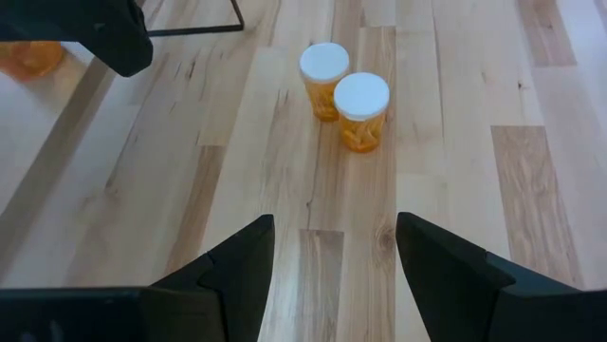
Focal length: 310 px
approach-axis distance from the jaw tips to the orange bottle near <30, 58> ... 4.3 inches
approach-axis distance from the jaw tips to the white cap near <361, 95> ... 6.4 inches
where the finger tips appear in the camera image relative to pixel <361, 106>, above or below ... below
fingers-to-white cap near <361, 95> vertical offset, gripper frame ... up: 1.2 inches
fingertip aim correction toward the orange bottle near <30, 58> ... left: 7.3 inches; up: 2.3 inches
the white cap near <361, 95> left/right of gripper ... right
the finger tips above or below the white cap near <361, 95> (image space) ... below
